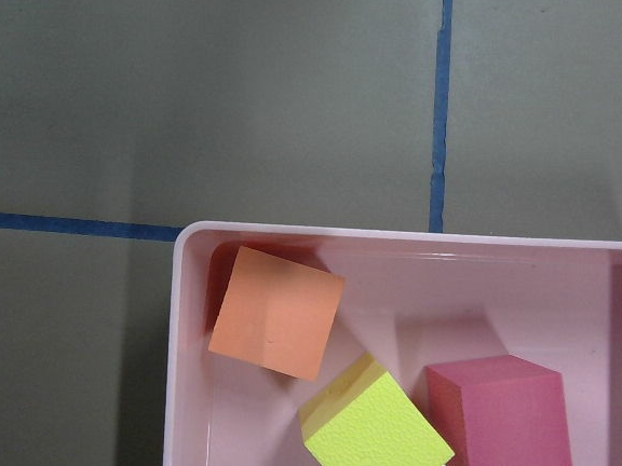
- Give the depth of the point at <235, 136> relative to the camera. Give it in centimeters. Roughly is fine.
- 35 centimeters
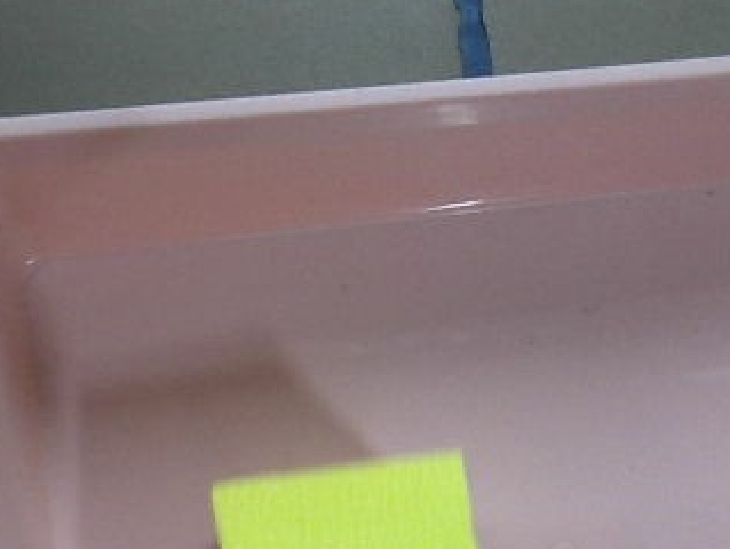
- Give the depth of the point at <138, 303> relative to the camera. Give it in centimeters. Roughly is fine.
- 31 centimeters
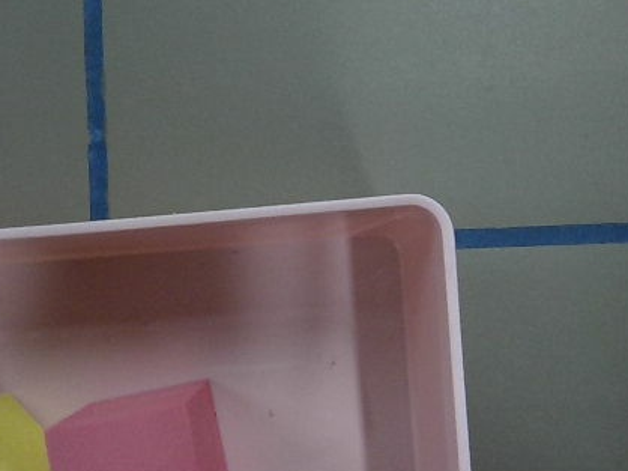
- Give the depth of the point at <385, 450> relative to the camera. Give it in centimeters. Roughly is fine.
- 35 centimeters
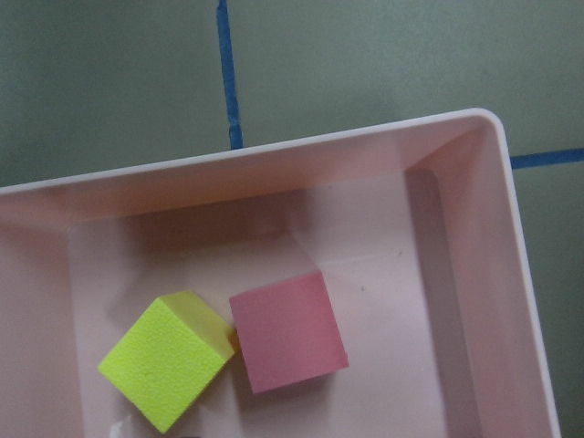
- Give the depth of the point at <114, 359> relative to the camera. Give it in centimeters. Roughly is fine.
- 27 centimeters
